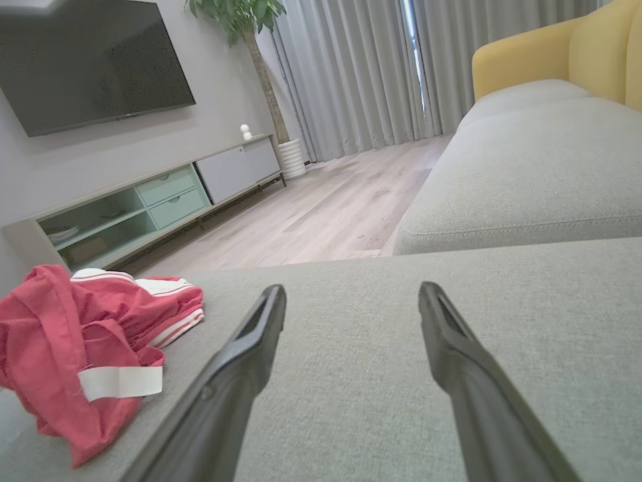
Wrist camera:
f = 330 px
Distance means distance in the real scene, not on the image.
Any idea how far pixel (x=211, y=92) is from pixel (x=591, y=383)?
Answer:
3.33 m
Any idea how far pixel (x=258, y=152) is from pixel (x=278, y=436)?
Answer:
2.89 m
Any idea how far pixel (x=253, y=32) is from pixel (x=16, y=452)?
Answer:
3.55 m
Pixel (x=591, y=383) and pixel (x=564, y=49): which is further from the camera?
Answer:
pixel (x=564, y=49)
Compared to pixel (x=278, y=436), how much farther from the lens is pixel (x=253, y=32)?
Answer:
2.95 m
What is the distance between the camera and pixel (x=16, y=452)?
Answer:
0.29 m
